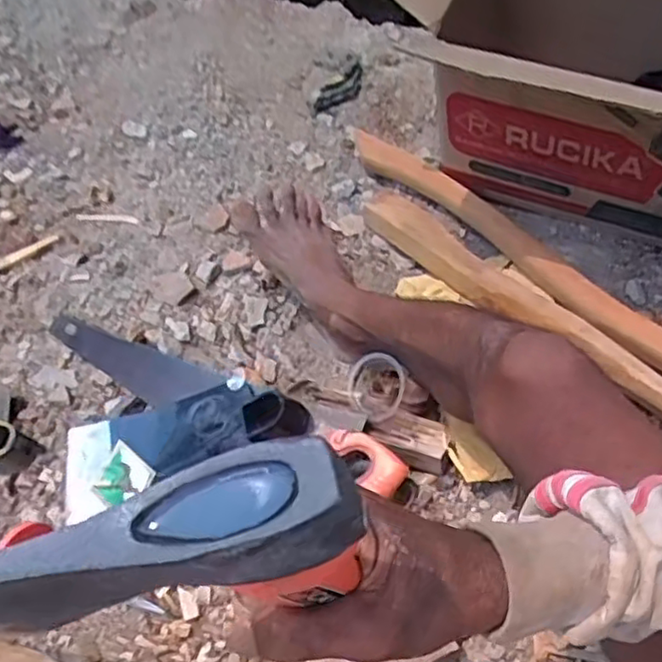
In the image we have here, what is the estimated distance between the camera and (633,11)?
100.2cm

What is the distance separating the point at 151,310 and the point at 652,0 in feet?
2.613

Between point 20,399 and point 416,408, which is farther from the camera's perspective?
point 20,399

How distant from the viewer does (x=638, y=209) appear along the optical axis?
841mm

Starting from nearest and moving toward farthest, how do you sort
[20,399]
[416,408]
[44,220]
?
[416,408] < [20,399] < [44,220]

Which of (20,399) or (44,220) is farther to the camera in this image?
(44,220)

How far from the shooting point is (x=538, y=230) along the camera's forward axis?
948 millimetres

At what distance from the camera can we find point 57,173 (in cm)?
109.3

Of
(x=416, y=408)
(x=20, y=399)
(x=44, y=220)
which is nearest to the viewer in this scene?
(x=416, y=408)

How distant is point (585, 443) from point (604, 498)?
127mm

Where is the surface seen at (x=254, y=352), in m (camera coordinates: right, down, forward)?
(-0.084, 0.036, 0.862)

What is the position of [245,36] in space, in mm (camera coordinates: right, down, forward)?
(-106, -420, 1164)

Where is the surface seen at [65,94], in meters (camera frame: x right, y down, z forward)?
(-0.363, -0.319, 1.166)

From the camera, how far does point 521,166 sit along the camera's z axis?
870 mm

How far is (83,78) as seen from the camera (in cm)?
117.7

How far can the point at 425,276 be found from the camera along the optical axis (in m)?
0.870

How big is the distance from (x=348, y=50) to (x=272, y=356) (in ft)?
1.708

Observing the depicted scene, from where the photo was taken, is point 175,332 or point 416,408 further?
point 175,332

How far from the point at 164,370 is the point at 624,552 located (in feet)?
2.116

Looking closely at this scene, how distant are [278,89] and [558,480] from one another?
905 mm

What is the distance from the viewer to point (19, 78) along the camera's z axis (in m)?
1.197

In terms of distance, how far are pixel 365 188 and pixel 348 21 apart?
305mm

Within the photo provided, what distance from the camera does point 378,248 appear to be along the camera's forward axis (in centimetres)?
92.6
